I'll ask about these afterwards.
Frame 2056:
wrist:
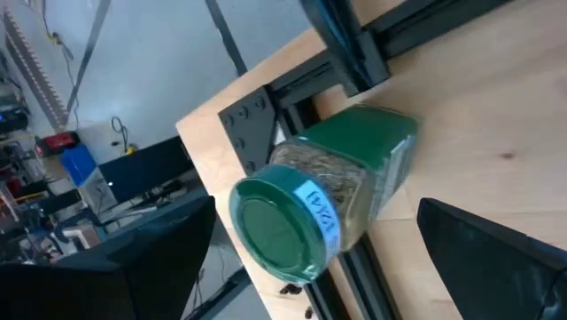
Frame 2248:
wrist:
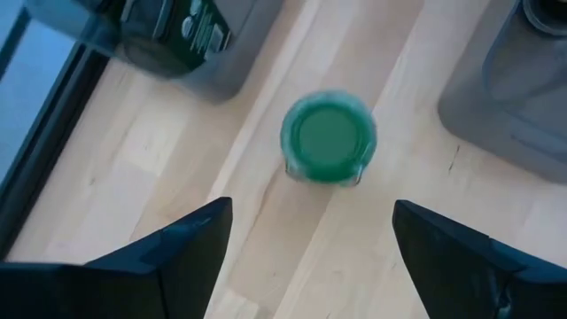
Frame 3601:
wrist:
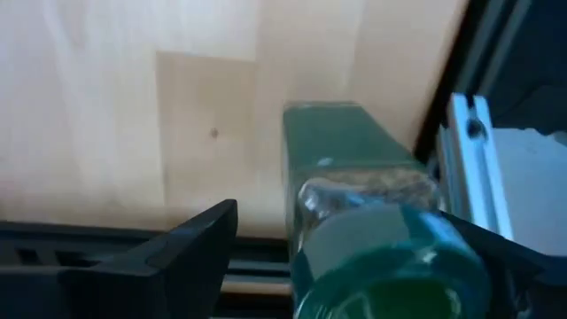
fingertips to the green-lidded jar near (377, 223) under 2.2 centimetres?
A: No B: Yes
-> A
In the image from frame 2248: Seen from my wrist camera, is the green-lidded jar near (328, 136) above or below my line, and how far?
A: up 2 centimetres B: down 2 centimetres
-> A
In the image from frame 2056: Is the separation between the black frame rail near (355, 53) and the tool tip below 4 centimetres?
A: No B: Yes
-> A
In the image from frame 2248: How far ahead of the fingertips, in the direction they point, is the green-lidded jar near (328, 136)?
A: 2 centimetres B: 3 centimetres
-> B
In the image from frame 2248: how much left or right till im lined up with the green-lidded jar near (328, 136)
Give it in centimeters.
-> Right 1 centimetre
